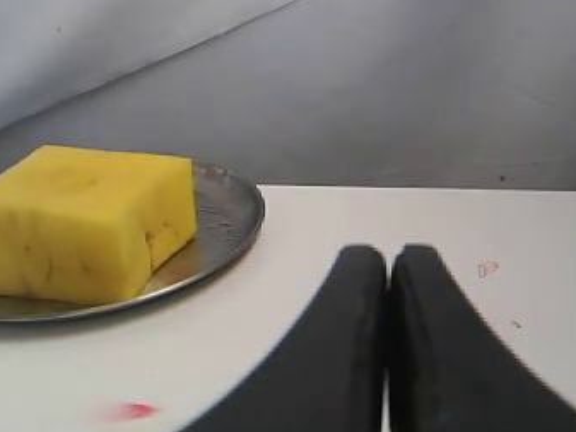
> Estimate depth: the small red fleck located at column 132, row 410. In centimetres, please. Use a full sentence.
From the lens, the small red fleck located at column 132, row 410 is about 48.2cm away.
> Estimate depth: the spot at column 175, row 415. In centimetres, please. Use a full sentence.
From the lens, the spot at column 175, row 415 is about 47.5cm away.
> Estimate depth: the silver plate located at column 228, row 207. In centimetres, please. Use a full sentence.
From the lens, the silver plate located at column 228, row 207 is about 69.1cm away.
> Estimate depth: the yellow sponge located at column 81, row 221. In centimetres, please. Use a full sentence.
From the lens, the yellow sponge located at column 81, row 221 is about 55.5cm away.
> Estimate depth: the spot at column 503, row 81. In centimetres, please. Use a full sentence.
From the lens, the spot at column 503, row 81 is about 91.8cm away.
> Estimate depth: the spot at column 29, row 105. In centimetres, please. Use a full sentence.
From the lens, the spot at column 29, row 105 is about 100.0cm away.
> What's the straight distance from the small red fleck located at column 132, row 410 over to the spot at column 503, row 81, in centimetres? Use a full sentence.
distance from the small red fleck located at column 132, row 410 to the spot at column 503, row 81 is roughly 59.9cm
